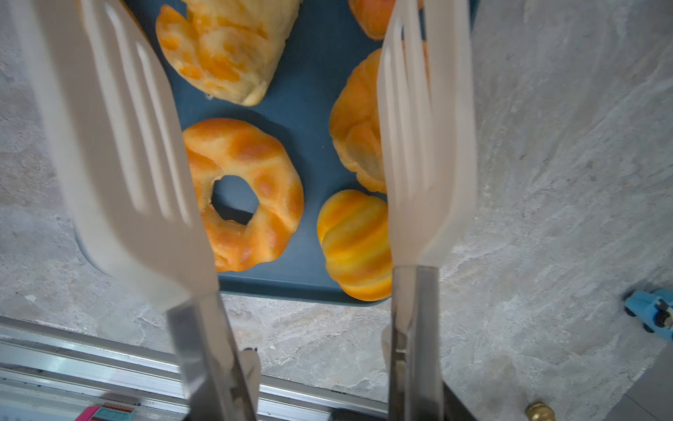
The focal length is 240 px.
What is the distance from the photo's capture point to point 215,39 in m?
0.13

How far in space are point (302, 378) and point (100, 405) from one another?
0.20m

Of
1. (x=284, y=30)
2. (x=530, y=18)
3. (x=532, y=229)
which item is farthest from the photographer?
(x=532, y=229)

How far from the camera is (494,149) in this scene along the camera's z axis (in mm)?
198

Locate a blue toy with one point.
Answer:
(652, 313)

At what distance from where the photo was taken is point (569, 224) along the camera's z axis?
0.22 metres

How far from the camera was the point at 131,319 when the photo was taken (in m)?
0.22

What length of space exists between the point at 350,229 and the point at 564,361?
1.029ft

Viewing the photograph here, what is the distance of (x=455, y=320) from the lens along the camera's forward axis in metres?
0.25

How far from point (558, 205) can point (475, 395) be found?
21.6 cm

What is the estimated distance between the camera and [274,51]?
141mm

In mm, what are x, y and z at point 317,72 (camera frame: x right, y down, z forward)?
(-5, -104, 169)

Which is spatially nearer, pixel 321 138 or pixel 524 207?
pixel 321 138

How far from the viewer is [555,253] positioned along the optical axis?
230 millimetres

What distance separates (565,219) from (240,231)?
293 millimetres

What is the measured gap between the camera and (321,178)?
192 millimetres

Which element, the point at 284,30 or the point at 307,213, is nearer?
the point at 284,30

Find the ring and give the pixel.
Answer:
(247, 193)

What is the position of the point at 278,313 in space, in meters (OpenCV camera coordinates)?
(-0.044, 0.079, 0.230)
